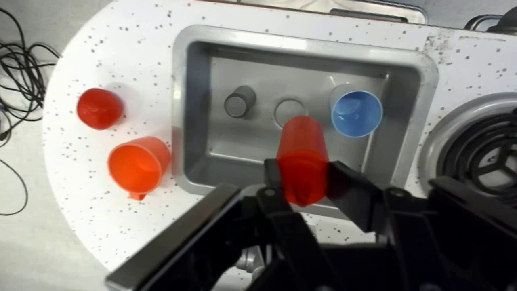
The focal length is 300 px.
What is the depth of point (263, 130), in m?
0.387
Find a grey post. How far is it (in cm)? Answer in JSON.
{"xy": [241, 100], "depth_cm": 32.0}
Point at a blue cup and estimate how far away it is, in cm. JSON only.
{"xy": [357, 113], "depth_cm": 30.6}
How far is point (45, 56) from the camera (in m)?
0.943
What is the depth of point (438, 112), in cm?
28.2
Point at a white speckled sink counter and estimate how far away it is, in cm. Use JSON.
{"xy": [145, 68], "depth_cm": 31.1}
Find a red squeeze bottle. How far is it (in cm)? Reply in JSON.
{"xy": [302, 145], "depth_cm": 17.2}
